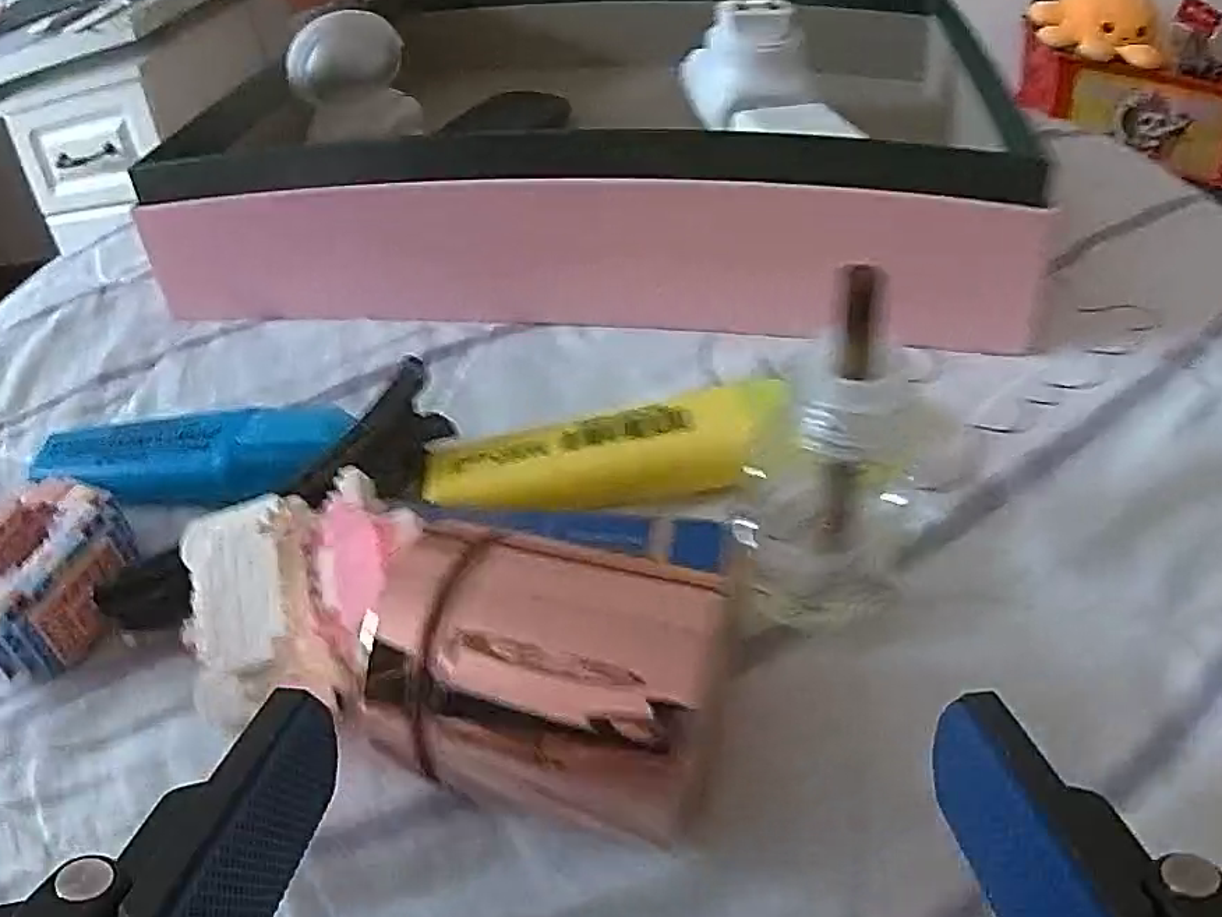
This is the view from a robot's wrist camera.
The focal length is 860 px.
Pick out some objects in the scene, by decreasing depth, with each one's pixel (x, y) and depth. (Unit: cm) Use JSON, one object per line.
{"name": "blue highlighter", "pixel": [221, 458], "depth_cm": 19.4}
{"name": "yellow tube", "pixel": [696, 443], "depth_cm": 18.8}

